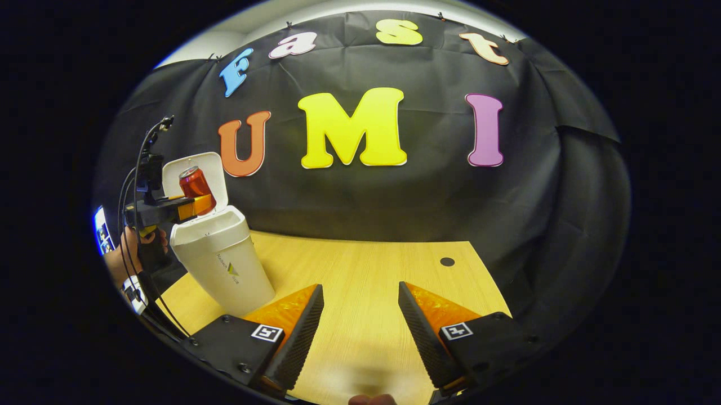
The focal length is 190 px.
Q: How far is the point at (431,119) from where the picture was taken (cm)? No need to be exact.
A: Looks like 47 cm.
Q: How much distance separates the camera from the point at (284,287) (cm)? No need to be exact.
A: It's roughly 47 cm from the lens.
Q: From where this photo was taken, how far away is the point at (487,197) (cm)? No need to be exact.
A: Depth: 53 cm.
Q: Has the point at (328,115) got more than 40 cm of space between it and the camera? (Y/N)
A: Y
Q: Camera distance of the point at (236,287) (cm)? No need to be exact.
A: That's 33 cm.
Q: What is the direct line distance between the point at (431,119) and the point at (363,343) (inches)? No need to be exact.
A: About 28 in apart.
